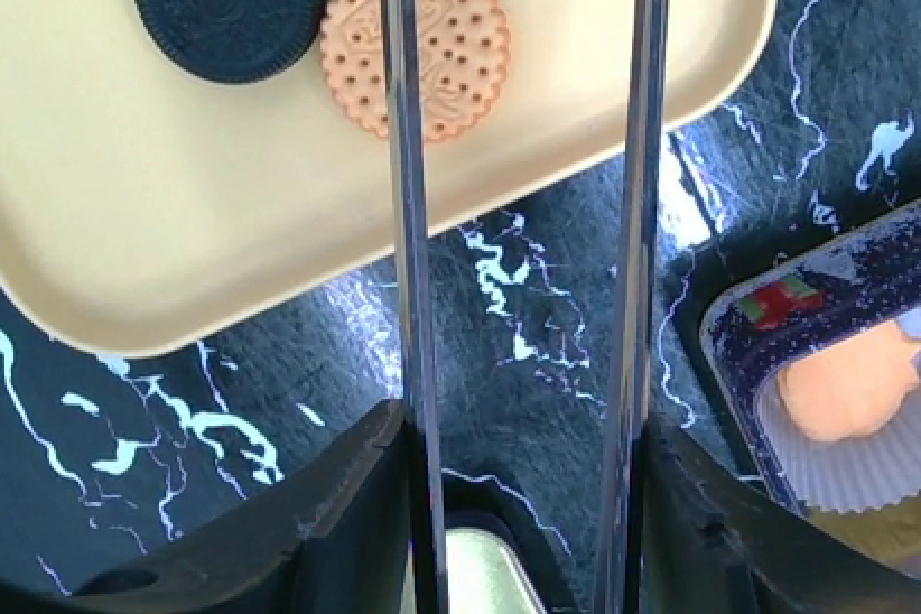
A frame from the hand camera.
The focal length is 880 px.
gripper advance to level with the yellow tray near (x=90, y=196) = 96 mm.
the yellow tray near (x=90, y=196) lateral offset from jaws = 121 mm left.
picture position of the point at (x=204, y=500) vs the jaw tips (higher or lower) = Lower.
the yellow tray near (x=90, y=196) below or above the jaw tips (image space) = Above.
